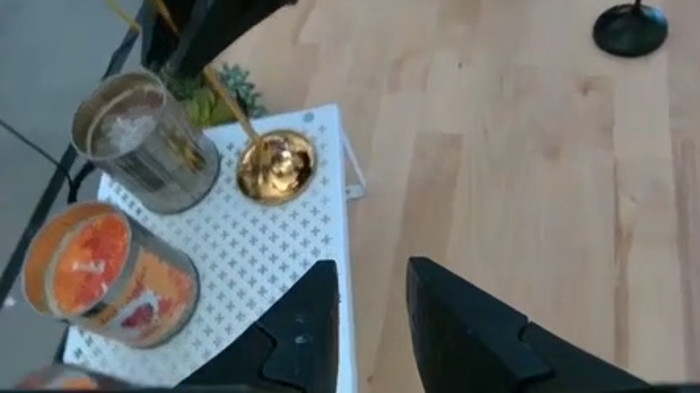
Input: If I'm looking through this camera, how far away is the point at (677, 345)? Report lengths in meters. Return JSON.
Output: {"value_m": 0.41}
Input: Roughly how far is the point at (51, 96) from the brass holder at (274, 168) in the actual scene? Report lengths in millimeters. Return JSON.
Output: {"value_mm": 2075}
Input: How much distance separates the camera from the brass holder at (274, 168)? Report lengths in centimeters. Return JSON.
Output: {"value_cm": 39}
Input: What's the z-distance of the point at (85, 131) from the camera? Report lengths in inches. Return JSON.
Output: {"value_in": 14}
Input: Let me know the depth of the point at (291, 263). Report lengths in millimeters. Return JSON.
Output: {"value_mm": 362}
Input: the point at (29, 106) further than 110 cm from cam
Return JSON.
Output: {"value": true}
